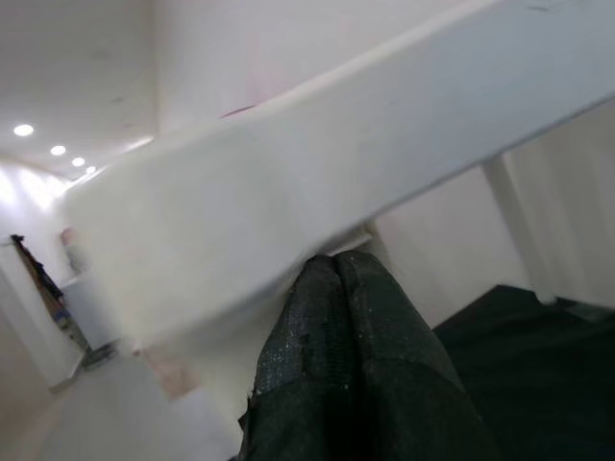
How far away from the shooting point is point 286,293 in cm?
8.4

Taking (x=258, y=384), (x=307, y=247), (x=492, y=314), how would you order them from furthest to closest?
(x=492, y=314), (x=307, y=247), (x=258, y=384)

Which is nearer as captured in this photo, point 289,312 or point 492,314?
point 289,312

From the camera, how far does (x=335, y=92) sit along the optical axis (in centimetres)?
9.3

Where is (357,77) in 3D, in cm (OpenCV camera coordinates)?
(1.1, -3.7, 9.4)

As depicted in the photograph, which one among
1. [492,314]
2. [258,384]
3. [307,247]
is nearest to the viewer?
[258,384]

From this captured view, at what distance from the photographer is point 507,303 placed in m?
0.80

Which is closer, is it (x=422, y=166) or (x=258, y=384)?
(x=258, y=384)

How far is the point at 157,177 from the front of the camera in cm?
7.9

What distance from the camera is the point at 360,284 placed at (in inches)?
2.92

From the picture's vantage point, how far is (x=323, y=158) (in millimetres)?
91

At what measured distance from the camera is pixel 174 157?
3.17 inches

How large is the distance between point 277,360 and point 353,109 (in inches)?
2.38

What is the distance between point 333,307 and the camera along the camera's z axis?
0.07 m

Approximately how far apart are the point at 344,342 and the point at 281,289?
0.02 meters

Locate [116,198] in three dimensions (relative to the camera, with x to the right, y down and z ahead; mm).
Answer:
(-39, -6, 78)

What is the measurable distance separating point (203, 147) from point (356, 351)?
52 millimetres

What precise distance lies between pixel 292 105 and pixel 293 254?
3.5cm

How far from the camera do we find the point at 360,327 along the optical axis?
0.214 ft

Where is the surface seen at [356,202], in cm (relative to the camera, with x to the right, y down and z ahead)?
(1.1, -0.6, 9.1)

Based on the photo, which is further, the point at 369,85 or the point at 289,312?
the point at 369,85

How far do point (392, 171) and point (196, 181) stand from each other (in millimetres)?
45
